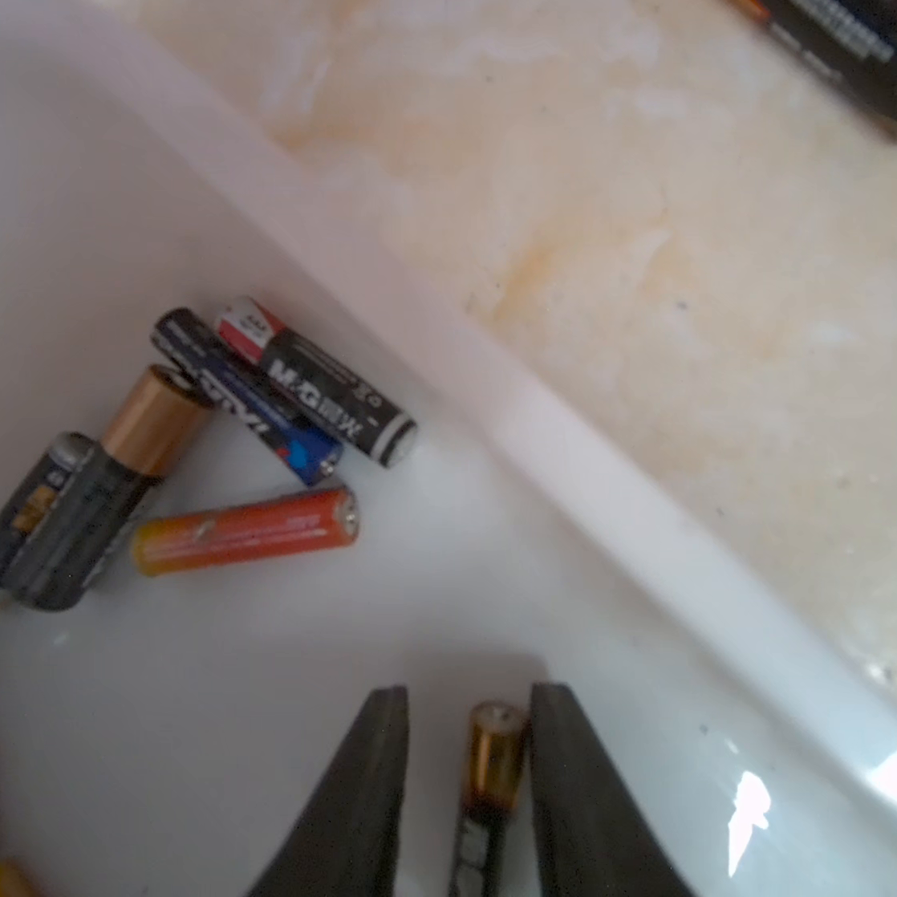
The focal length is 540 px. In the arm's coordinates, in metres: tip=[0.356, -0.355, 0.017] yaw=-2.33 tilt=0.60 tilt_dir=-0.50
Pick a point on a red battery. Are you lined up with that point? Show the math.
Red battery: at (313, 521)
Going straight down, the gripper lands at: (460, 712)
Gap right in the picture ≈ -0.024 m
Gap up in the picture ≈ 0.032 m
Picture right, in the arm's axes = (cos(yaw), sin(yaw)) = (cos(-2.33), sin(-2.33)) = (-0.688, -0.725)
Picture up, in the arm's axes = (-sin(yaw), cos(yaw)) = (0.725, -0.688)
Move = gap right · picture right + gap up · picture up = -0.024 · (-0.688, -0.725) + 0.032 · (0.725, -0.688) = (0.040, -0.005) m
Target = tip + move = (0.356, -0.355) + (0.040, -0.005) = (0.396, -0.360) m
Length of the move = √(0.040² + (-0.005)²) = 0.040 m
Lined up (within 0.02 m)? 0.040 ≥ 0.02, so no
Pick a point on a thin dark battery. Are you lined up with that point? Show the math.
Thin dark battery: at (184, 340)
Going straight down, the gripper lands at: (460, 712)
Gap right in the picture ≈ -0.049 m
Gap up in the picture ≈ 0.063 m
Picture right, in the arm's axes = (cos(yaw), sin(yaw)) = (cos(-2.33), sin(-2.33)) = (-0.688, -0.725)
Picture up, in the arm's axes = (-sin(yaw), cos(yaw)) = (0.725, -0.688)
Move = gap right · picture right + gap up · picture up = -0.049 · (-0.688, -0.725) + 0.063 · (0.725, -0.688) = (0.079, -0.008) m
Target = tip + move = (0.356, -0.355) + (0.079, -0.008) = (0.435, -0.363) m
Length of the move = √(0.079² + (-0.008)²) = 0.079 m
Lined up (within 0.02 m)? 0.079 ≥ 0.02, so no
